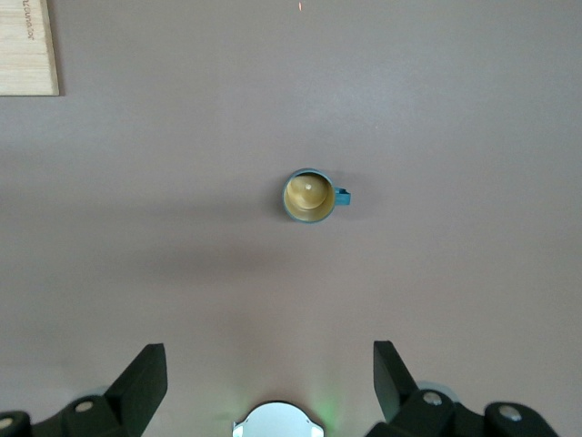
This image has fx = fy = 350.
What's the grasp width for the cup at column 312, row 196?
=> Approximately 9.8 cm.
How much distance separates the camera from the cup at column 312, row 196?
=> Approximately 62.7 cm.
